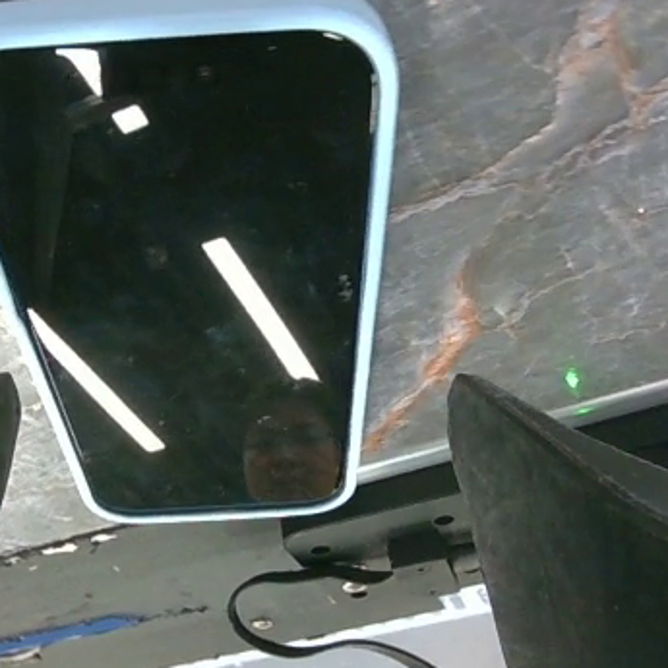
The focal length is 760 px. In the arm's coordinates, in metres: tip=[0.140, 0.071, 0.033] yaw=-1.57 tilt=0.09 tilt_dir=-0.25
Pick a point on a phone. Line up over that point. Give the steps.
Phone: at (171, 155)
Going straight down, the gripper lands at: (231, 327)
Error right in the picture ≈ -0.010 m
Error up in the picture ≈ 0.043 m
Picture right, in the arm's axes = (cos(yaw), sin(yaw)) = (cos(-1.57), sin(-1.57)) = (0.001, -1.000)
Picture up, in the arm's axes = (-sin(yaw), cos(yaw)) = (1.000, 0.001)
Move = error right × picture right + error up × picture up = -0.010 × (0.001, -1.000) + 0.043 × (1.000, 0.001) = (0.043, 0.010) m
New position = tip + move = (0.140, 0.071) + (0.043, 0.010) = (0.183, 0.081) m
Distance to move = √(0.043² + 0.010²) = 0.044 m
Lined up to begin with (within 0.02 m)? 0.044 ≥ 0.02, so no
